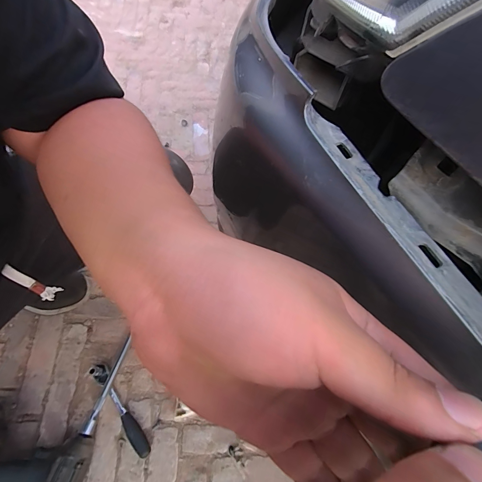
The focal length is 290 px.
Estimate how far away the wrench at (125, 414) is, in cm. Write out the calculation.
Opposite edges: (95, 364), (148, 455)
True span across the line of sight ≈ 20.4 cm
Span in pixels = √((148 − 95)² + (455 − 364)²) = 105 px
Distance from the camera = focal length × true span ÷ span in pixels = 290 × 20.4 ÷ 105 = 56.3 cm
